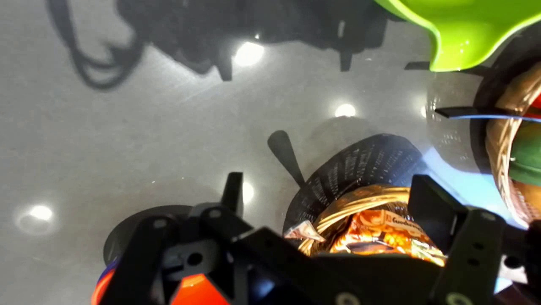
the surface at (158, 82) z-depth: 249 mm
far object the surface at (62, 115) vs the surface at (73, 217): the surface at (73, 217)
distance from camera to the surface at (251, 101): 272 mm
spatial distance the surface at (86, 177) to the surface at (198, 164): 100 mm
the surface at (86, 177) depth (from camera): 282 mm
the surface at (251, 101) to the surface at (527, 142) straight line: 244 mm
